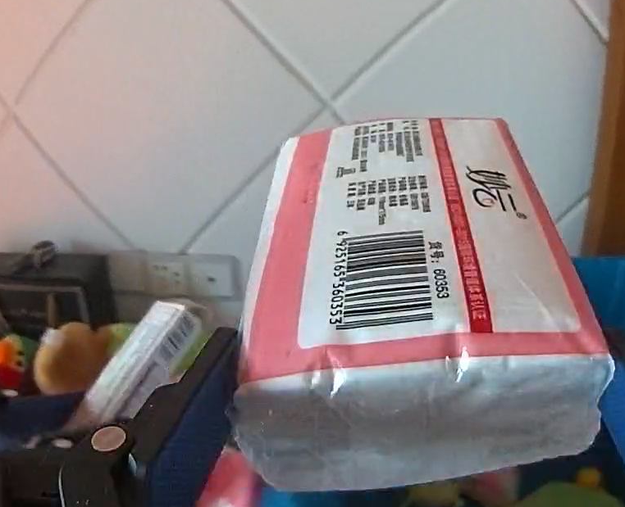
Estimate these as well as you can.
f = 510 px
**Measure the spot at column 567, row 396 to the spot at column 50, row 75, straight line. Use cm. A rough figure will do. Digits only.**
90

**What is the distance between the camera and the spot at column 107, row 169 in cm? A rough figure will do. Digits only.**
81

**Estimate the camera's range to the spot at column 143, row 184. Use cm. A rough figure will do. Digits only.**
82

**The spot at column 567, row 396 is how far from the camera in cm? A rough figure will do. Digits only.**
9

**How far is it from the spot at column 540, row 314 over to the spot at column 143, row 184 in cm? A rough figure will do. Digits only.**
81

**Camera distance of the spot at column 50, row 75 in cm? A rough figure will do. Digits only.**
76

